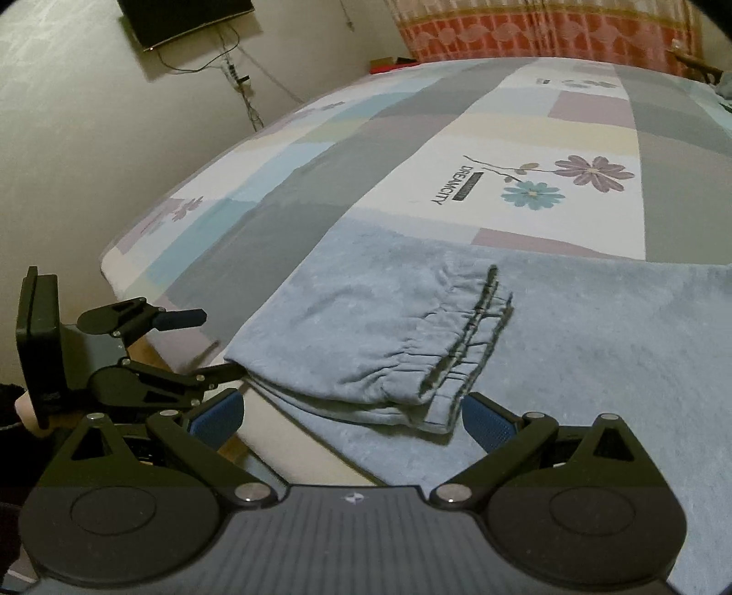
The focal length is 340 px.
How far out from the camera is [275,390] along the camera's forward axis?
0.848ft

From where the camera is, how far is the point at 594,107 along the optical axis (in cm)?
45.5

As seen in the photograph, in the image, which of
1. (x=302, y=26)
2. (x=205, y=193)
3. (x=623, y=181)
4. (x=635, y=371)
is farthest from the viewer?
(x=302, y=26)

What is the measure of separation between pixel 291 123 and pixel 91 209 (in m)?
1.02

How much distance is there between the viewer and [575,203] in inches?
11.76

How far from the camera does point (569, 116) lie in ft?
1.46

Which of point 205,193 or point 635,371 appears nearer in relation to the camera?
point 635,371

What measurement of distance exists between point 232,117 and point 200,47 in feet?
1.57

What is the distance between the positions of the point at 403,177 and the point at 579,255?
0.27 m

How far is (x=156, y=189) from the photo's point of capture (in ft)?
4.55

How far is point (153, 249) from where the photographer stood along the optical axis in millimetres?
648

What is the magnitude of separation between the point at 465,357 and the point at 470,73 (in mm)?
1064

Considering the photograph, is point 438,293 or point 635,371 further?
point 438,293

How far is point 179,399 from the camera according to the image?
221 mm

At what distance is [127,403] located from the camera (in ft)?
0.62

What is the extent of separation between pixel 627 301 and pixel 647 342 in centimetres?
3.9

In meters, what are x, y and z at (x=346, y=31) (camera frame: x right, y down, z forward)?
(-0.053, -2.101, 1.891)

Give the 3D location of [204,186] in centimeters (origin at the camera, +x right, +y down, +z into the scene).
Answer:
(-40.7, -35.1, 82.7)

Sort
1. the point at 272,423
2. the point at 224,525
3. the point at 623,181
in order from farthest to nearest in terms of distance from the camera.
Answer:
the point at 623,181
the point at 272,423
the point at 224,525

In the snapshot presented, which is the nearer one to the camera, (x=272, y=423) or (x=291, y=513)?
(x=291, y=513)

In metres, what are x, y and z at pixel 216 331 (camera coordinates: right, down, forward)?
(-0.150, 0.018, 0.352)

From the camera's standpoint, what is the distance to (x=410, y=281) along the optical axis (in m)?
0.29

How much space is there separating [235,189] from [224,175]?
19.7 centimetres
